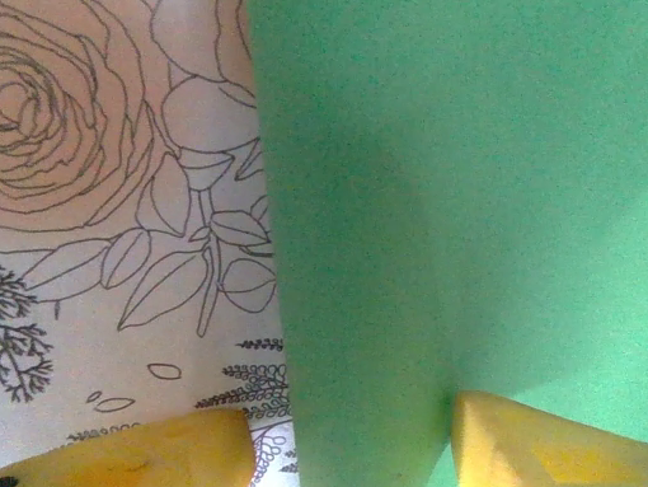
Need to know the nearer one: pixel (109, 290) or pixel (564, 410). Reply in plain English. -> Pixel (109, 290), I think.
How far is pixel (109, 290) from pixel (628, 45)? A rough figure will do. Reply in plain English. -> I'd say 9 cm.
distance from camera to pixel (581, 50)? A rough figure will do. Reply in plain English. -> About 8 cm from the camera.
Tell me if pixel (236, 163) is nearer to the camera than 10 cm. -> yes
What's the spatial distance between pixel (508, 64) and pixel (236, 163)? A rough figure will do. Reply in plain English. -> Roughly 4 cm in a straight line.
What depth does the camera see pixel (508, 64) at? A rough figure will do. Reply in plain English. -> Approximately 8 cm.
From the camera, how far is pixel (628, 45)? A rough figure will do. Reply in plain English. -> The depth is 8 cm.
